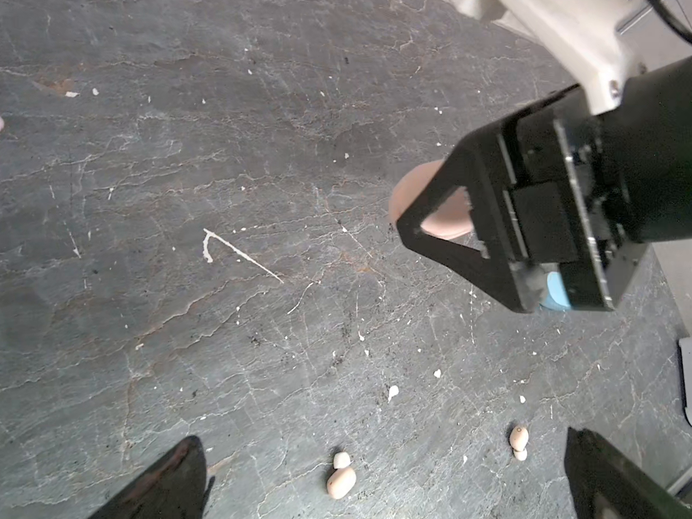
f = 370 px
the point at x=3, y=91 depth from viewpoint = 27 cm
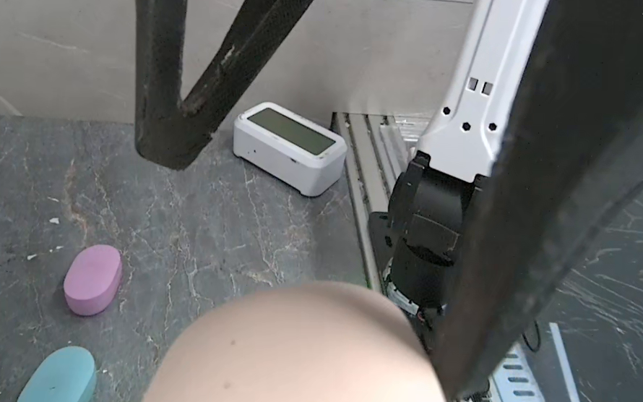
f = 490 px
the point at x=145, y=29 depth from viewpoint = 10 cm
